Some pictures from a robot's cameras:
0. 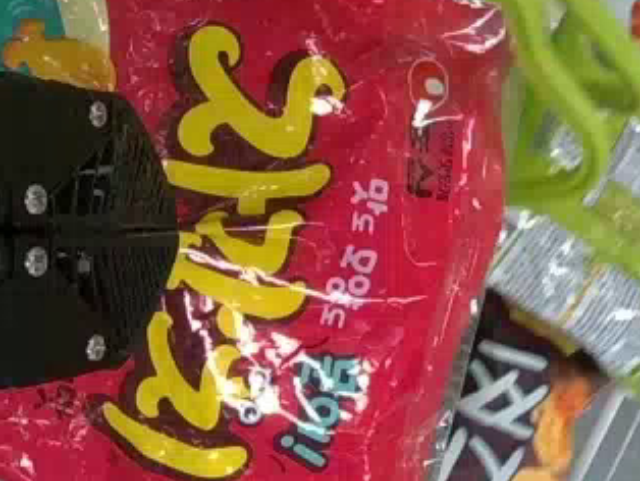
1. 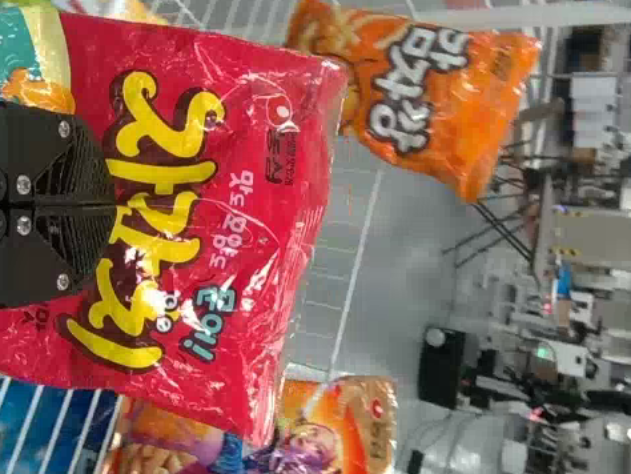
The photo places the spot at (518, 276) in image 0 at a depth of 43 centimetres.
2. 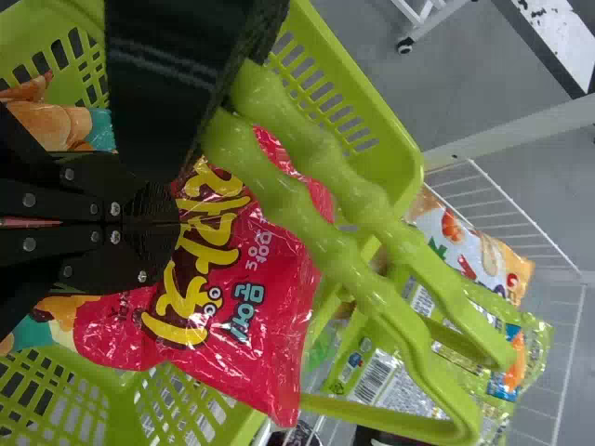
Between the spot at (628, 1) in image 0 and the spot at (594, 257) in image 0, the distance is 17 centimetres.
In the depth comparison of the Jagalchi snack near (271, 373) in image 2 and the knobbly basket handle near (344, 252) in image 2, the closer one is the knobbly basket handle.
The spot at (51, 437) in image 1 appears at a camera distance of 44 centimetres.
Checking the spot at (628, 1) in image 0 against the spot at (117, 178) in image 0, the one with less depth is the spot at (117, 178) in image 0.
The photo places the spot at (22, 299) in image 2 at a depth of 9 centimetres.
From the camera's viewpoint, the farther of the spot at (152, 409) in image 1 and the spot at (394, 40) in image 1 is the spot at (394, 40) in image 1.
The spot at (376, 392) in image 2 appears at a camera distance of 30 centimetres.
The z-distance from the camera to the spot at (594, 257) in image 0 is 44 centimetres.
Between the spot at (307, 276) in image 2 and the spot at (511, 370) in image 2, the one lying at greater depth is the spot at (511, 370) in image 2.
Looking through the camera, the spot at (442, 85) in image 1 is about 42 centimetres away.
